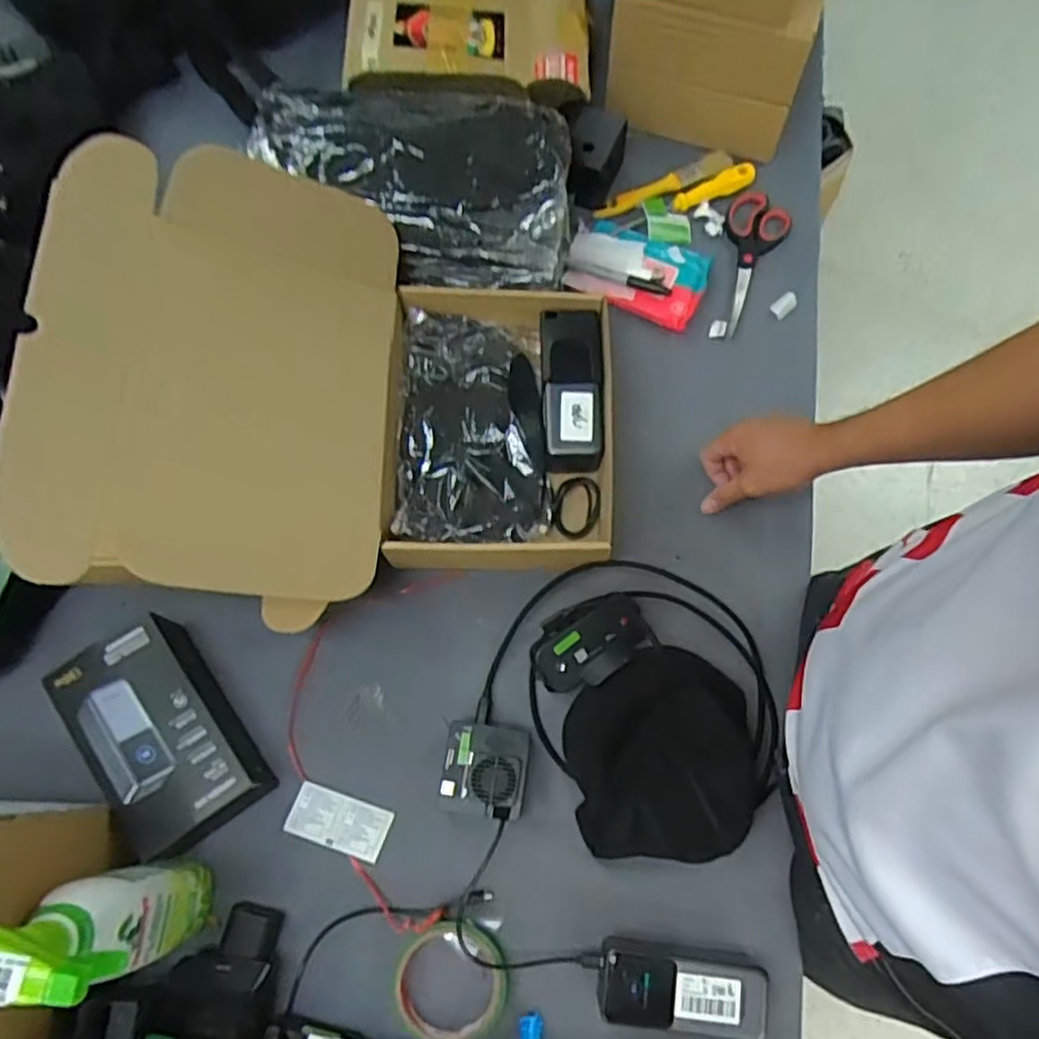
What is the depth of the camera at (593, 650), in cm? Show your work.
Endpoints: (532, 674), (642, 614)
True span: about 11.5 cm
Span in the image = sqrt((642 - 532)^2 + (674 - 614)^2) = 125 px
Focal length: about 700 px
Distance = focal length * true span / span in the image = 700 * 11.5 / 125 = 64.4 cm
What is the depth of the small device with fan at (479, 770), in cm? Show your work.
Endpoints: (501, 723), (486, 817)
True span: about 8.2 cm
Span in the image = sqrt((501 - 486)^2 + (817 - 723)^2) = 95 px
Distance = focal length * true span / span in the image = 700 * 8.2 / 95 = 60.4 cm
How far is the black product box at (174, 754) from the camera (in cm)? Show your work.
Endpoints: (93, 643), (209, 835)
True span: about 19.0 cm
Span in the image = sqrt((209 - 93)^2 + (835 - 643)^2) = 224 px
Distance = focal length * true span / span in the image = 700 * 19.0 / 224 = 59.4 cm
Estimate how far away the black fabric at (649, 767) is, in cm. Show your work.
Endpoints: (665, 644), (665, 861)
True span: about 19.0 cm
Span in the image = 861 - 644 = 217 px
Distance = focal length * true span / span in the image = 700 * 19.0 / 217 = 61.3 cm
